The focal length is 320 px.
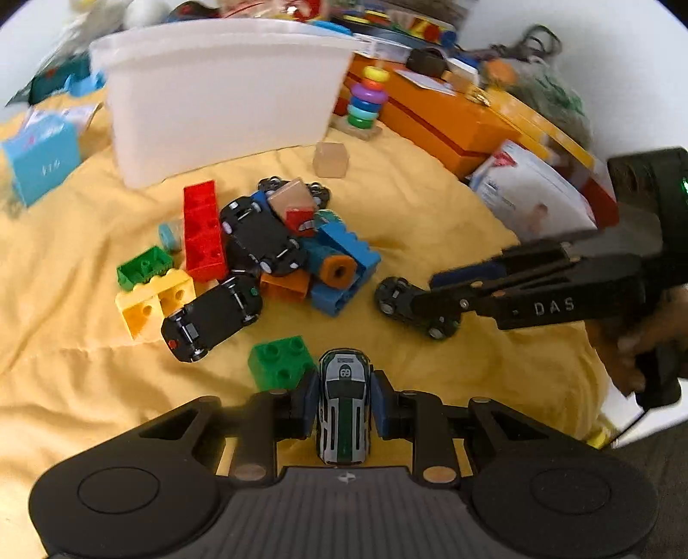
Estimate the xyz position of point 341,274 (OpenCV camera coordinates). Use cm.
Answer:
(-0.1, -2.0, 20.0)

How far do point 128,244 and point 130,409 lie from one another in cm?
12.3

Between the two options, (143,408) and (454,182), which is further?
(454,182)

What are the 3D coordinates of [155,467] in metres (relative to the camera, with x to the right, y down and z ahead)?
(-0.041, 0.035, 0.055)

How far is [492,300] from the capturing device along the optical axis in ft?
0.498

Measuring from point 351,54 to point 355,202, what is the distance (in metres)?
0.165

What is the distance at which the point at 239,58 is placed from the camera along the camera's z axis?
0.194 meters

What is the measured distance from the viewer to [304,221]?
8.69 inches

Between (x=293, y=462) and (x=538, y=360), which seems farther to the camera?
(x=538, y=360)

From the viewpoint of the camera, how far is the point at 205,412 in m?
0.084

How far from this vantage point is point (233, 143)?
0.891 feet

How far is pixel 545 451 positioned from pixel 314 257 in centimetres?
16.8

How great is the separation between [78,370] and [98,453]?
12.9 centimetres

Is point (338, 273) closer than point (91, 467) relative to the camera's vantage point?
No

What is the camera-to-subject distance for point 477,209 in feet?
1.097

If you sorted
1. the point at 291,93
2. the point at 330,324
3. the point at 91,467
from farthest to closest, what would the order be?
the point at 291,93, the point at 330,324, the point at 91,467

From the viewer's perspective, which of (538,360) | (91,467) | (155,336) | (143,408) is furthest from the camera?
(538,360)

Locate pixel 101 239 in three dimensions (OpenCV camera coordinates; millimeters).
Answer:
(-173, -48, 177)

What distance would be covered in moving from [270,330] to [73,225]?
0.196 meters

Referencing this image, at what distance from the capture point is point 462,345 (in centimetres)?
22.4

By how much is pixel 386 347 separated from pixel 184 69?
0.259 meters

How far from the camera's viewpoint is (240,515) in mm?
48

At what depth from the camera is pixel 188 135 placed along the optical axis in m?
0.229
